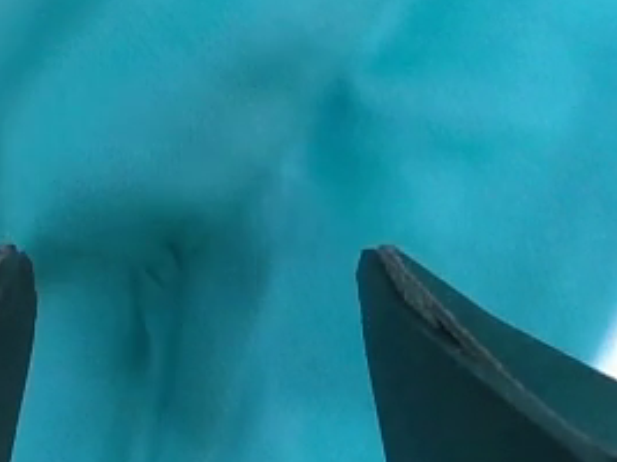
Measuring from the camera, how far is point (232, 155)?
0.547ft

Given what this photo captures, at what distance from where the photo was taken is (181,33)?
6.09 inches

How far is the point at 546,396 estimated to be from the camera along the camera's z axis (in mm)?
90

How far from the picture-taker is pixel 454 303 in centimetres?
11.9

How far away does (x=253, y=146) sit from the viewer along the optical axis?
0.168 m

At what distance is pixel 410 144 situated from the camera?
0.177 m

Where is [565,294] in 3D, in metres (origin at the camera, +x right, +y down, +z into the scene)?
(0.052, 0.013, 0.195)

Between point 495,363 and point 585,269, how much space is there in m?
0.103

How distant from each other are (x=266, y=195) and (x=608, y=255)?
2.87 inches

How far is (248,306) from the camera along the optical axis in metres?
0.180

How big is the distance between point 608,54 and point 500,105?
0.077ft

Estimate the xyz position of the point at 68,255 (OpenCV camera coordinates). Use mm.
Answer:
(-44, 4, 165)

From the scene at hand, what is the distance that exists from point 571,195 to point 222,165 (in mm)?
71

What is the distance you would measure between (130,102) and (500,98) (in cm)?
7.1

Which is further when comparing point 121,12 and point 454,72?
point 454,72

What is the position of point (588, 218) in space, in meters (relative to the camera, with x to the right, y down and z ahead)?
(0.056, -0.003, 0.191)

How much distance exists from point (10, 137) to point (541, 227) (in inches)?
4.15

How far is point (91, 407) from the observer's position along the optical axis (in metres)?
0.179

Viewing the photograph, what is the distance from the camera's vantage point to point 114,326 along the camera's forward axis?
0.176 metres
